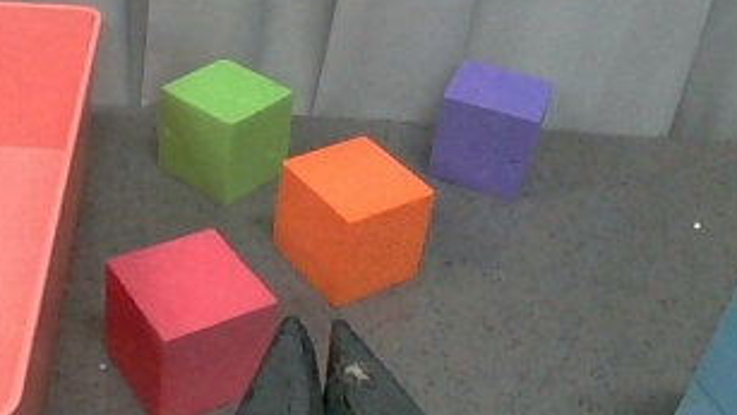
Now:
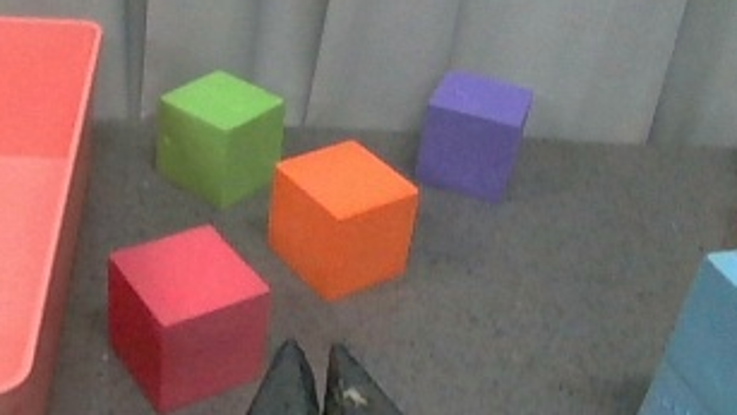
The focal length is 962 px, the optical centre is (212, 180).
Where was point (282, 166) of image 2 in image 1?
[289, 164]
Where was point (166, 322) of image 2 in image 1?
[167, 336]
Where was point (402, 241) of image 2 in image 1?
[415, 243]
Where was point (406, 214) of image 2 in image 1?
[420, 216]
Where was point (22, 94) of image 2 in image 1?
[18, 83]
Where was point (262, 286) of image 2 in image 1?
[268, 296]
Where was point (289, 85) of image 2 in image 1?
[297, 73]
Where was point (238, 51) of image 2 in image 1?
[244, 38]
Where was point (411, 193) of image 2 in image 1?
[426, 194]
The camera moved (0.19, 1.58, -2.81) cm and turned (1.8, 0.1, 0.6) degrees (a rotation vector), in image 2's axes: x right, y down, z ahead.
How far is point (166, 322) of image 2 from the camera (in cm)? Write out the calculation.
Match in image 1: (167, 336)
Lens distortion: small
With the camera's turn undone = (167, 336) rotated by (-1.8, -0.1, -0.6) degrees = (167, 368)
Disparity in y = 368 - 322 = 46 px
Pixels from centre = 368 - 180 = 188 px
Depth = (focal length * move down - pixels from centre * move ahead) / disparity = (962 * 1.58 - 188 * (-2.81)) / 46 = (1519.96 - (-528.28)) / 46 = 2048.24 / 46 = 44.5 cm
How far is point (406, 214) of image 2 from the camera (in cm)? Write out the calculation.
Match in image 1: (420, 216)
Lens distortion: small
With the camera's turn undone = (420, 216) rotated by (-1.8, -0.1, -0.6) degrees = (419, 244)
Disparity in y = 244 - 214 = 30 px
Pixels from centre = 244 - 180 = 64 px
Depth = (focal length * move down - pixels from centre * move ahead) / disparity = (962 * 1.58 - 64 * (-2.81)) / 30 = (1519.96 - (-179.84)) / 30 = 1699.8 / 30 = 56.7 cm
